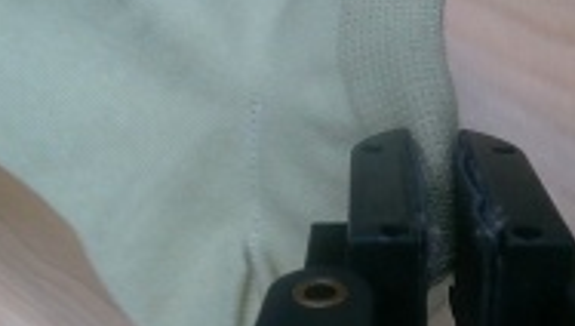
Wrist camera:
As seen in the photo, which lies farther from the camera: the spot at (x=395, y=173) or the spot at (x=321, y=23)? Answer: The spot at (x=321, y=23)
Let me know the depth of the spot at (x=539, y=296). Answer: Roughly 7.2 centimetres
Based on this photo, what's the distance between the spot at (x=385, y=256) and the spot at (x=395, y=173)? Answer: Roughly 1.5 centimetres
The spot at (x=250, y=87) — depth? Answer: Roughly 11.5 centimetres
Identify the one closer to the camera: the spot at (x=370, y=238) or the spot at (x=106, y=50). Answer: The spot at (x=370, y=238)
The spot at (x=385, y=256): less than 12 centimetres from camera? True or false? Answer: True
Could you work out the distance between the spot at (x=370, y=238) and the spot at (x=539, y=296)? Answer: Roughly 2.0 centimetres
how far the spot at (x=106, y=50) from the spot at (x=321, y=23) Answer: Roughly 4.8 centimetres
